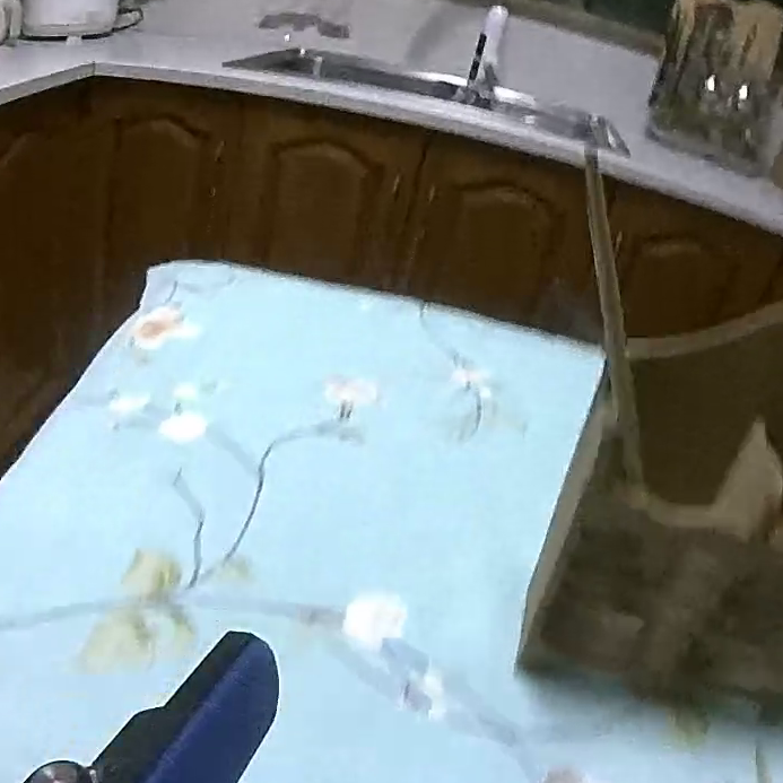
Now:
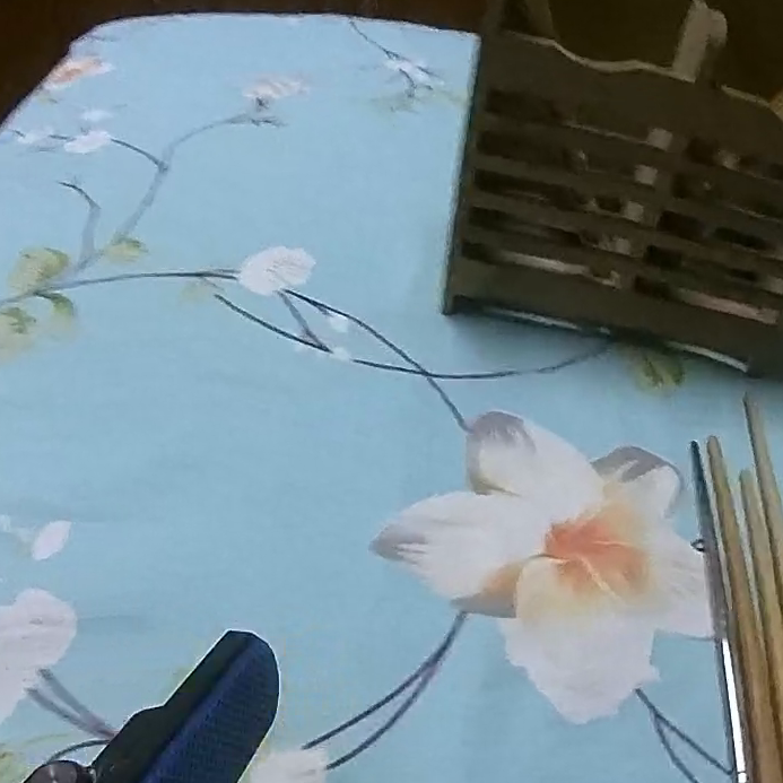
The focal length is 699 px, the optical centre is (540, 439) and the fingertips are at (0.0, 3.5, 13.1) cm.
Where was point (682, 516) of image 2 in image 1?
out of view
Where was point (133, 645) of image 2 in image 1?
out of view
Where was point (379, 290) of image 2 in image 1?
[461, 643]
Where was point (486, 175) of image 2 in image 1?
[569, 584]
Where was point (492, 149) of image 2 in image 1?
[577, 567]
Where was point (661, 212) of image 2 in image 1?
[706, 619]
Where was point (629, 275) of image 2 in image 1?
[673, 661]
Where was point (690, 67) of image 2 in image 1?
[748, 521]
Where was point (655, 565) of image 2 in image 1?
out of view
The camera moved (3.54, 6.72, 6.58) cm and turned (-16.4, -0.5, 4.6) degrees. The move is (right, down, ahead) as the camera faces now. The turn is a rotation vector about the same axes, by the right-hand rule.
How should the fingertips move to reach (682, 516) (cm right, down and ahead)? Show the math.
Same point in image 1: out of view, so can't triangulate
Depth by eye ≈ 23.4 cm
Right of the camera = (x - centre x) · depth / focal length = (682 - 540) · 23.4 / 699 = 4.8 cm
Down from the camera = (y - centre y) · depth / focal length = (516 - 439) · 23.4 / 699 = 2.6 cm
From the fingertips = (right, down, depth) - fingertips = (4.8, 2.6, 23.4) - (0.0, 3.5, 13.1) = (4.8, -0.9, 10.3) cm
If I closed now, would that point be between the fingertips? no
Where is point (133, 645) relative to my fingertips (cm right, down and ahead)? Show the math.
Same point in image 1: out of view, so can't triangulate
Depth by eye ≈ 16.1 cm
Right of the camera ≈ -11.1 cm
Down from the camera ≈ 5.6 cm
From the fingertips = (right, down, depth) - fingertips = (-11.1, 5.6, 16.1) - (0.0, 3.5, 13.1) = (-11.1, 2.1, 3.0) cm
If I closed now, would that point be between the fingertips? no
